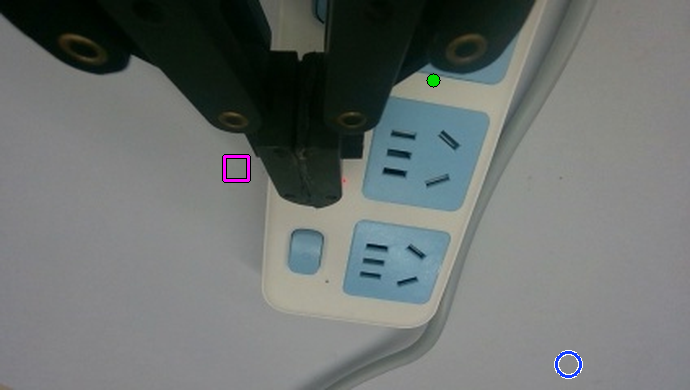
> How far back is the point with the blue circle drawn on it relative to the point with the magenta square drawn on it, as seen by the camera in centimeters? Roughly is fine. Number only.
5
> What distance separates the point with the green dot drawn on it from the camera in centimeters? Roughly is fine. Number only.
10
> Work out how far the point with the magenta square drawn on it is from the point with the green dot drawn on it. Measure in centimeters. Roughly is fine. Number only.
8
